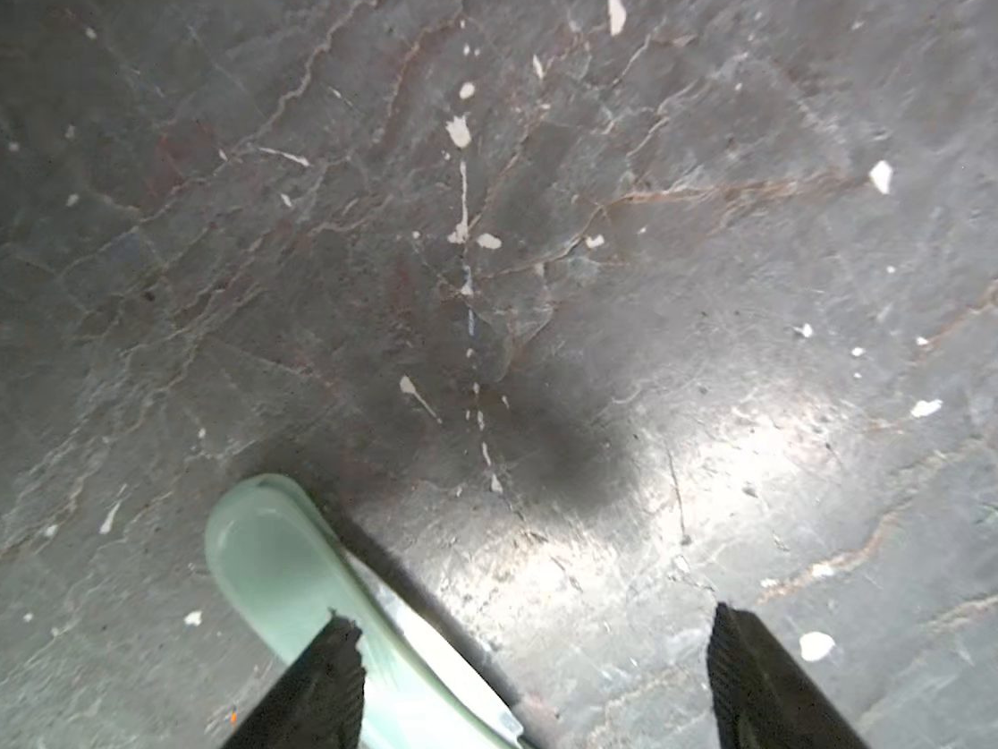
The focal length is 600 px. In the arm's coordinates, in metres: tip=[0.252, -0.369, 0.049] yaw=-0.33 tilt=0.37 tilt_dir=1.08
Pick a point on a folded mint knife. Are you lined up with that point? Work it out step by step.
Folded mint knife: at (390, 669)
Spot straight below the gripper: (530, 557)
Gap right in the picture ≈ -0.029 m
Gap up in the picture ≈ -0.018 m
Picture right, in the arm's axes = (cos(yaw), sin(yaw)) = (cos(-0.33), sin(-0.33)) = (0.946, -0.324)
Picture up, in the arm's axes = (-sin(yaw), cos(yaw)) = (0.324, 0.946)
Move = gap right * picture right + gap up * picture up = -0.029 * (0.946, -0.324) + (-0.018) * (0.324, 0.946) = (-0.033, -0.008) m
Target = tip + move = (0.252, -0.369) + (-0.033, -0.008) = (0.219, -0.377) m
Distance to move = sqrt((-0.033)^2 + (-0.008)^2) = 0.034 m
Lined up (within 0.02 m)? 0.034 >= 0.02, so no
